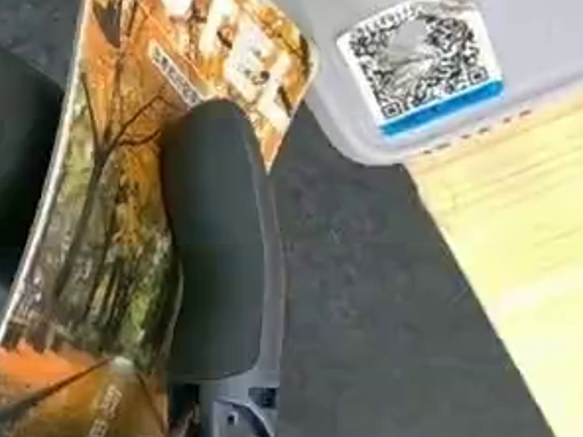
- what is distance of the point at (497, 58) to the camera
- Its depth is about 15.5 centimetres.
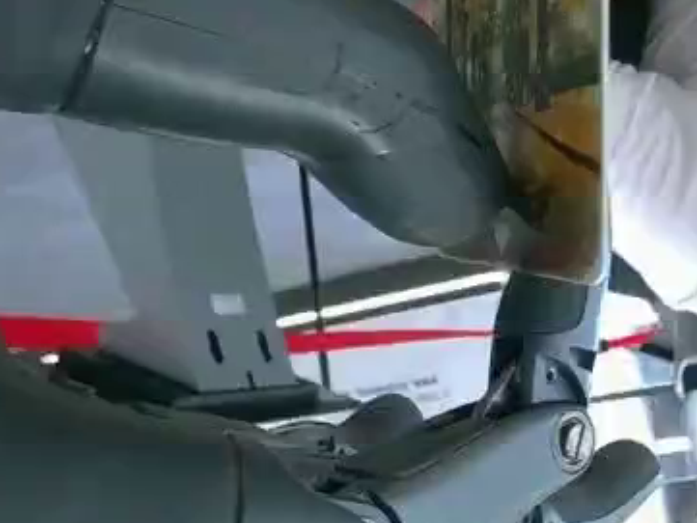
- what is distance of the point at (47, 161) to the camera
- Its depth is about 305.5 centimetres.
